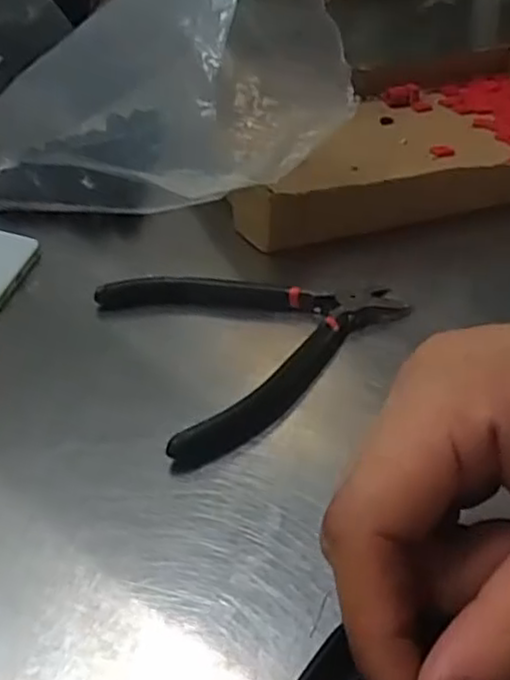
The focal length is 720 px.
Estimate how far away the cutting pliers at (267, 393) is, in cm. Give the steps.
Edges: (100, 308), (411, 308)
Actual size parallel to the image plane ≈ 14.5 cm
Apparent size = 411 - 100 = 311 px
Depth = focal length · actual size / apparent size = 720 · 14.5 / 311 = 33.6 cm
